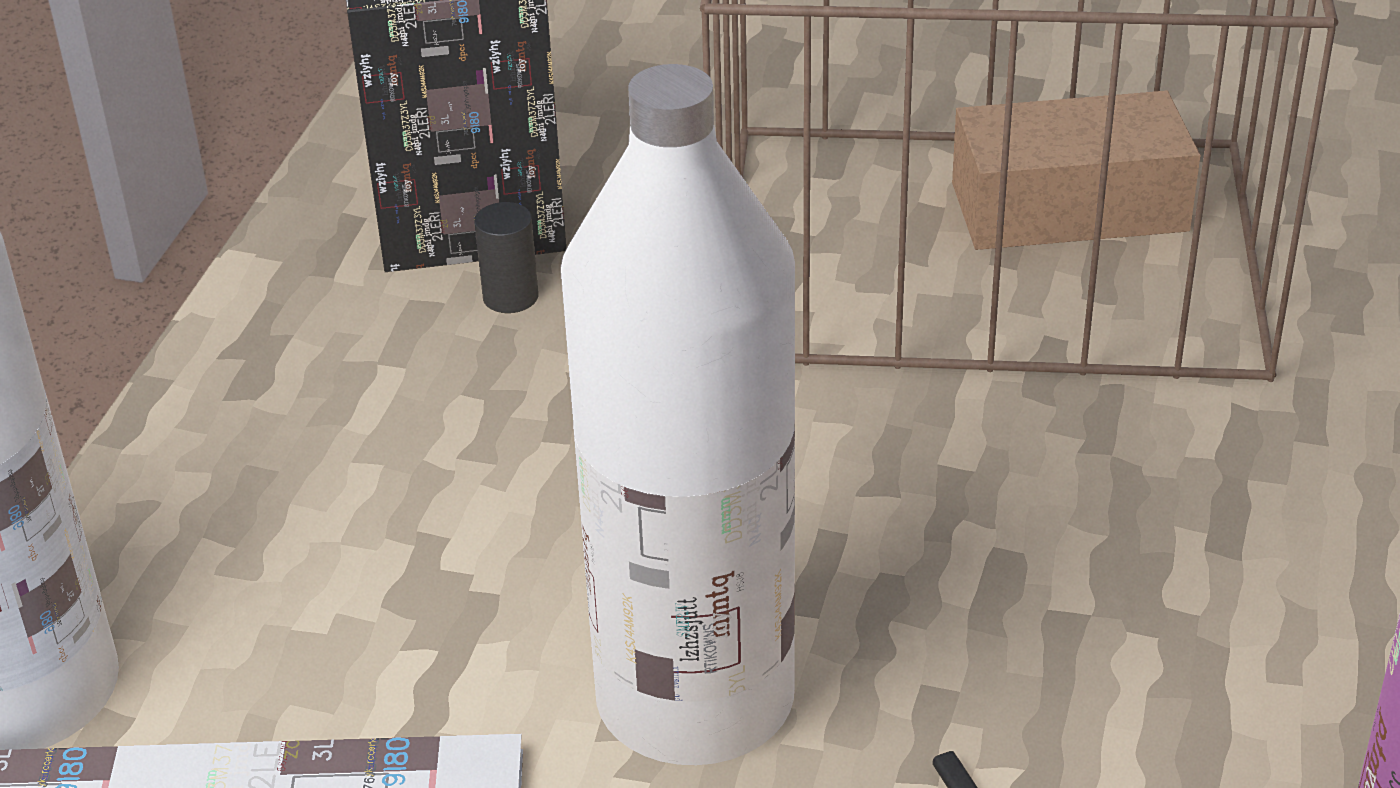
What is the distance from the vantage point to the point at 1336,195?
1278 mm

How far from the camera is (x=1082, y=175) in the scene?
1222 millimetres

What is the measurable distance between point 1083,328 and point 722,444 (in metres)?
0.391

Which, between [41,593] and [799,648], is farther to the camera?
[799,648]

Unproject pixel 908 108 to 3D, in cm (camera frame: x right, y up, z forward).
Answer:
(9.8, 13.4, 106.8)

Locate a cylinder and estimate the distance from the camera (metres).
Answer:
(506, 257), 1.190 metres

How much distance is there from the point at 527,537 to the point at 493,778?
6.24 inches

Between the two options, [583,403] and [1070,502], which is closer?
[583,403]

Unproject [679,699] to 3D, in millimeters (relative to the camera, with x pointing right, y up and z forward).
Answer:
(-9, -127, 941)

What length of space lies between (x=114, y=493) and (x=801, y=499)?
336mm

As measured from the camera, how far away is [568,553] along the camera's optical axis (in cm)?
107.0

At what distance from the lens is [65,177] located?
8.231 ft

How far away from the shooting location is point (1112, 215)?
124.1 centimetres

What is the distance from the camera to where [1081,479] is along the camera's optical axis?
1.100 metres

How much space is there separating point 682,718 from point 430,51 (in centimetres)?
39.9

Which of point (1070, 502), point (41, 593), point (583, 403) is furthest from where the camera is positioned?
point (1070, 502)

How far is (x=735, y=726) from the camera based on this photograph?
957mm

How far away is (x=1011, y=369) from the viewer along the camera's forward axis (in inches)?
45.73
